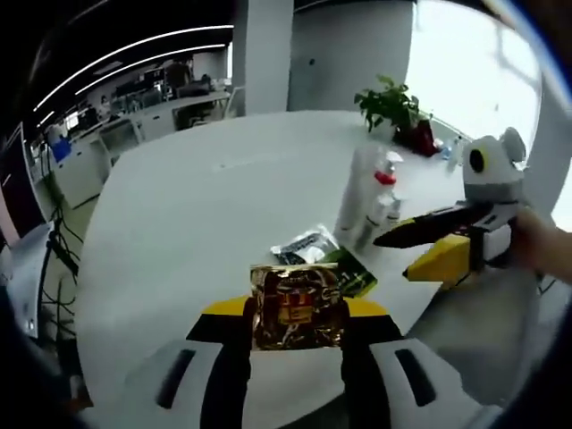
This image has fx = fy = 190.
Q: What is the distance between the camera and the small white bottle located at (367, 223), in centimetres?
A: 28.4 cm.
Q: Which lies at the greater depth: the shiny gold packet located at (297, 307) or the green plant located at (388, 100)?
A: The green plant.
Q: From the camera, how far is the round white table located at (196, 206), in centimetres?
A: 40.4 cm.
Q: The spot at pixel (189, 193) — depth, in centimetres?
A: 43.7 cm.
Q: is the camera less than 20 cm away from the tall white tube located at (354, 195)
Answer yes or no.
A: No.
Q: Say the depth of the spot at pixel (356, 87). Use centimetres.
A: 217.3 cm.
